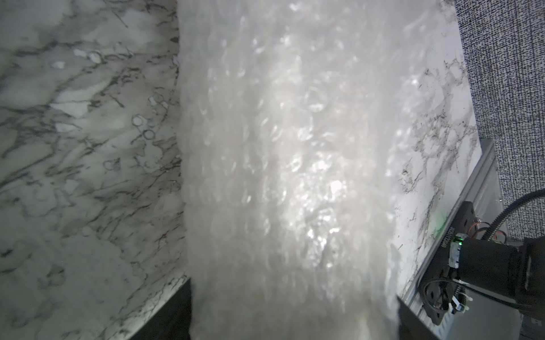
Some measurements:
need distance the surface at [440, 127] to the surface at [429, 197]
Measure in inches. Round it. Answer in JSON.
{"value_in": 4}

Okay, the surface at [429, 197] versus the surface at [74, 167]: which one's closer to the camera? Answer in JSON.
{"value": "surface at [74, 167]"}

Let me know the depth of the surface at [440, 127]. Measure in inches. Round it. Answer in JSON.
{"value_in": 11}

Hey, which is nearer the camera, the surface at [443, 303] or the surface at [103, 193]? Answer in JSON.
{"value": "surface at [103, 193]"}

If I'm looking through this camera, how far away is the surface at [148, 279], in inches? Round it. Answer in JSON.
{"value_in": 4}

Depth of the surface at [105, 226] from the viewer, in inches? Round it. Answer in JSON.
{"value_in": 4}

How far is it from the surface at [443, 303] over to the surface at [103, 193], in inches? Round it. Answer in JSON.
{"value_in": 16}

